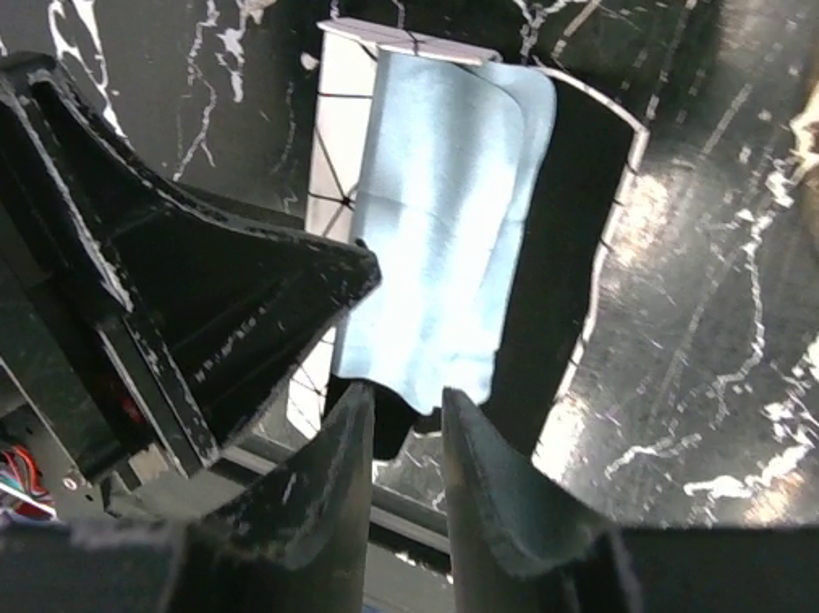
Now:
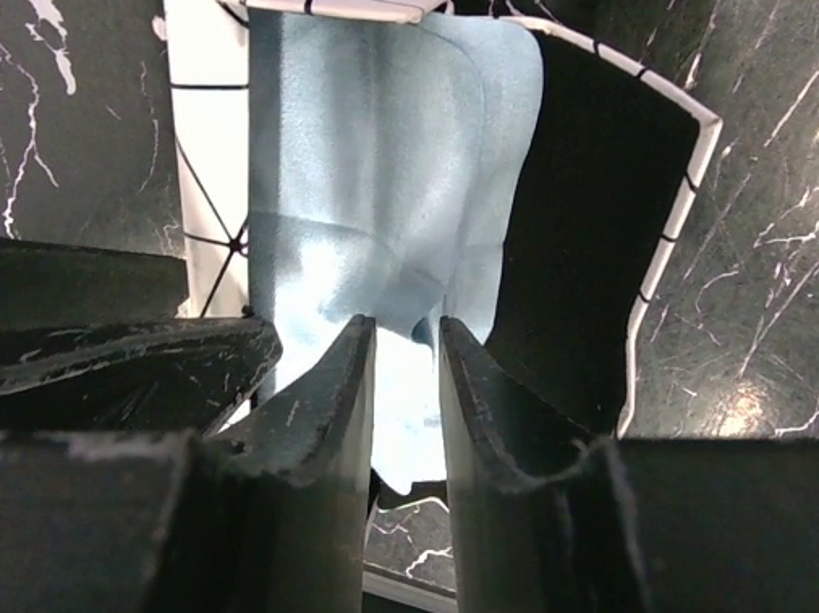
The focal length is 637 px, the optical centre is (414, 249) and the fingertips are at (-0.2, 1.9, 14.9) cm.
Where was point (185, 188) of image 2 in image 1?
[316, 161]
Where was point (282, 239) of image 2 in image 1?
[373, 213]
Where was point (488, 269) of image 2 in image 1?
[512, 237]
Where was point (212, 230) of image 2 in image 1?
[331, 191]
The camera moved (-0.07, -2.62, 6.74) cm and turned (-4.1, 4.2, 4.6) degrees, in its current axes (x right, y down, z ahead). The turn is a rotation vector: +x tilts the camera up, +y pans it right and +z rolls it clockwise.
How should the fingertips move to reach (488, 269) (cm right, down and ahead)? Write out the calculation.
In image 1: (512, 237)
Lens distortion: small
Without the rotation = (512, 237) rotated by (4.1, -4.2, -4.6) degrees = (462, 186)
Disparity in y = 186 − 269 = -83 px
Pixels from centre = 186 − 249 = -63 px
Depth = (focal length × move down − pixels from centre × move ahead) / disparity = (637 × (-2.62) − (-63) × 6.74) / (-83) = (-1668.94 − (-424.62)) / (-83) = -1244.32 / (-83) = 15.0 cm
Right of the camera = (x − centre x) × depth / focal length = (488 − 414) × 15.0 / 637 = 1.7 cm
Down from the camera = (y − centre y) × depth / focal length = (269 − 249) × 15.0 / 637 = 0.5 cm
Offset = (right, down, depth) − fingertips = (1.7, 0.5, 15.0) − (-0.2, 1.9, 14.9) = (1.9, -1.4, 0.1) cm
Between the fingers? maybe
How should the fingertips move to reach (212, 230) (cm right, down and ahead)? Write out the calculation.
In image 1: (331, 191)
Lens distortion: small
Without the rotation = (331, 191) rotated by (4.1, -4.2, -4.6) degrees = (276, 153)
Disparity in y = 153 − 230 = -77 px
Pixels from centre = 153 − 249 = -96 px
Depth = (focal length × move down − pixels from centre × move ahead) / disparity = (637 × (-2.62) − (-96) × 6.74) / (-77) = (-1668.94 − (-647.04)) / (-77) = -1021.9 / (-77) = 13.3 cm
Right of the camera = (x − centre x) × depth / focal length = (212 − 414) × 13.3 / 637 = -4.2 cm
Down from the camera = (y − centre y) × depth / focal length = (230 − 249) × 13.3 / 637 = -0.4 cm
Offset = (right, down, depth) − fingertips = (-4.2, -0.4, 13.3) − (-0.2, 1.9, 14.9) = (-4.0, -2.3, -1.6) cm
Between the fingers? no
